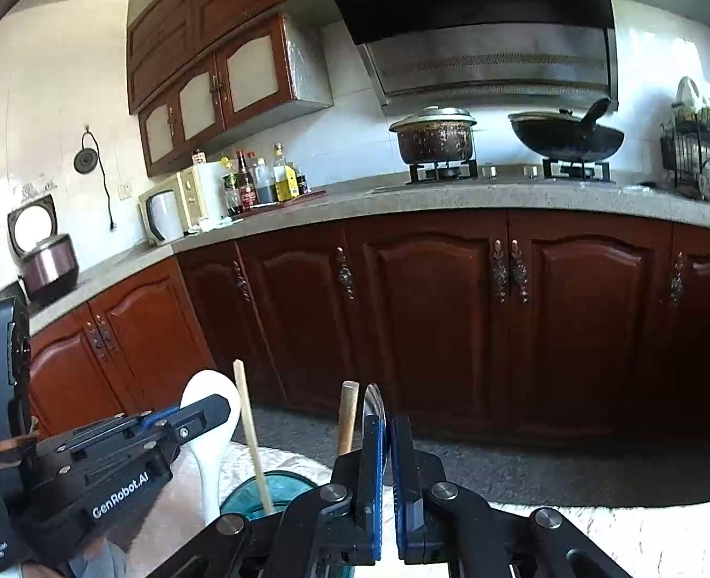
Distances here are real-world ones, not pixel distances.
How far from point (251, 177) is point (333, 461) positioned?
3.748 feet

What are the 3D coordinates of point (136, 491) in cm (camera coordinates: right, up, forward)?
(-8.7, -7.2, 8.9)

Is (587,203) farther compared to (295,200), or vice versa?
(295,200)

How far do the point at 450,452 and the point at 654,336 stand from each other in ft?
2.355

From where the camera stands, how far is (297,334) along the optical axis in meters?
1.063

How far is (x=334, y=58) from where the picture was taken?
119.9cm

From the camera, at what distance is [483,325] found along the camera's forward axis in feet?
2.524

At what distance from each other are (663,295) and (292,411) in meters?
1.353

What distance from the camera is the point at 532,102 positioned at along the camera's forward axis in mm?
932

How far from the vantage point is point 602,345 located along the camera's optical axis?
0.629m

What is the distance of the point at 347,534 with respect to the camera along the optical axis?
0.196 ft

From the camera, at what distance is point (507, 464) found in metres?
0.834

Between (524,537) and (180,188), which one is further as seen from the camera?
(180,188)

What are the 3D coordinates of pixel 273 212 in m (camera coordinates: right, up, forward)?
(-0.248, 0.238, 0.979)

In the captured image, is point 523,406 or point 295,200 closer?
point 523,406

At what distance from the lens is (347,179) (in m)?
1.389

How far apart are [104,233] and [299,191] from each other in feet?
3.486

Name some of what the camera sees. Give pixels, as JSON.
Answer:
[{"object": "cup", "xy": [268, 490]}, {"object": "white spoon", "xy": [212, 433]}, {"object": "chopstick", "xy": [251, 433]}]
